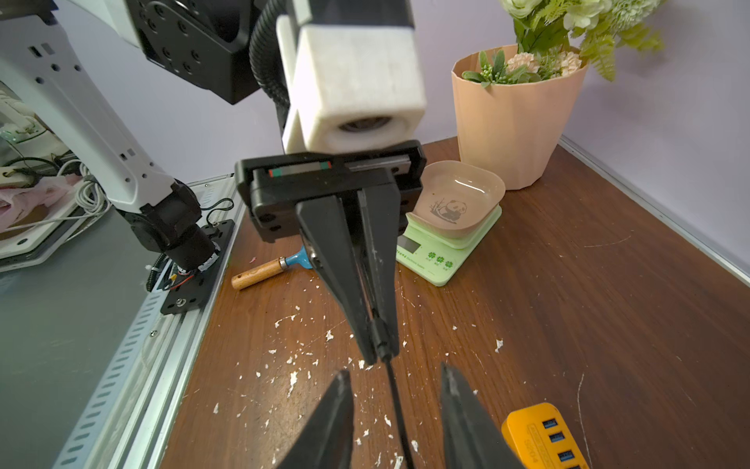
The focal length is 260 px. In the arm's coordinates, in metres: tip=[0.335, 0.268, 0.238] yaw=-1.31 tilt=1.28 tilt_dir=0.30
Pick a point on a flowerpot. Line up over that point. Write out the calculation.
Flowerpot: at (511, 119)
Going straight down, the gripper lands: below the picture
Gap right in the picture ~ 0.167 m
Gap up in the picture ~ 0.357 m
Picture right, in the arm's axes = (cos(yaw), sin(yaw)) = (cos(-1.31), sin(-1.31)) = (0.258, -0.966)
Picture up, in the arm's axes = (-sin(yaw), cos(yaw)) = (0.966, 0.258)
Move = gap right * picture right + gap up * picture up = 0.167 * (0.258, -0.966) + 0.357 * (0.966, 0.258) = (0.388, -0.069) m
New position = tip + move = (0.335, 0.268) + (0.388, -0.069) = (0.723, 0.199) m
Distance to move = sqrt(0.388**2 + (-0.069)**2) = 0.394 m
Lined up already (within 0.02 m)? 0.394 >= 0.02, so no
